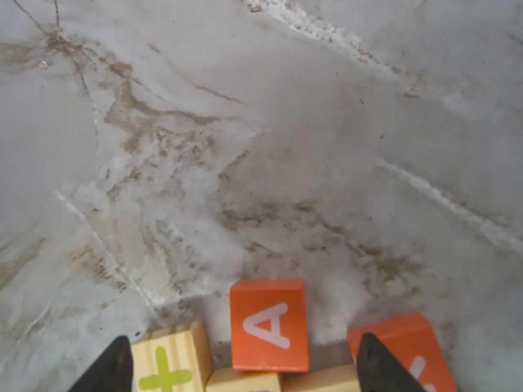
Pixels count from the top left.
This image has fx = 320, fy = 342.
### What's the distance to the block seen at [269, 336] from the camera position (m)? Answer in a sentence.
In camera coordinates, the block seen at [269, 336] has a depth of 0.123 m.

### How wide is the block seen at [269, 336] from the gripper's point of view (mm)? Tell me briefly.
The block seen at [269, 336] has a width of 29 mm.

